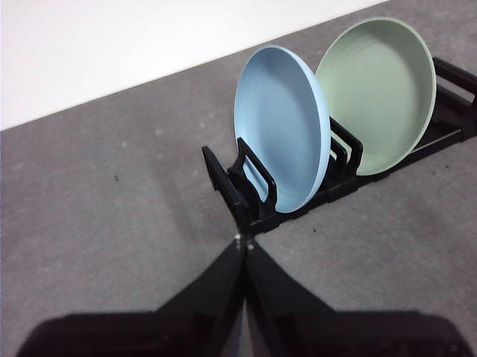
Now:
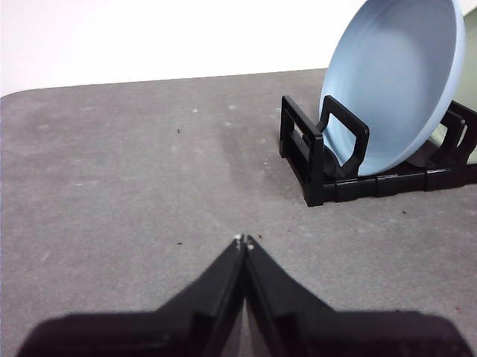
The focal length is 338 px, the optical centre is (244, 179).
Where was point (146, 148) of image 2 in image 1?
[92, 208]
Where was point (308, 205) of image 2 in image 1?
hidden
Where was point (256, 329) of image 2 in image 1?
on the gripper
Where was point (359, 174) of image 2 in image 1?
[277, 210]
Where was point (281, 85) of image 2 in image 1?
[199, 88]
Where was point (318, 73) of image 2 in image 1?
[230, 62]
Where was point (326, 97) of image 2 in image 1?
[238, 139]
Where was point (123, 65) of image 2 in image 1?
[35, 102]
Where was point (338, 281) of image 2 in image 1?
hidden
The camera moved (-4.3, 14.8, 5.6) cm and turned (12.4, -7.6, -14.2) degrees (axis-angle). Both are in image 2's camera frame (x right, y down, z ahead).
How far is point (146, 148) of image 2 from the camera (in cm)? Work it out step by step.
Same point in image 1: (92, 208)
Lens distortion: small
With the camera's turn undone = (92, 208) rotated by (-12.4, 7.6, 14.2) degrees = (128, 247)
Parallax in y = 247 - 148 = 99 px
Pixels from centre = 247 - 179 = 68 px
Depth = (focal length * move down - pixels from centre * move ahead) / parallax = (338 * 14.8 - 68 * 5.6) / 99 = (5002.4 - 380.8) / 99 = 4621.6 / 99 = 46.7 cm
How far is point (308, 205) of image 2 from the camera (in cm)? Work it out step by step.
Same point in image 1: hidden, so can't triangulate
Depth by eye ≈ 34.6 cm
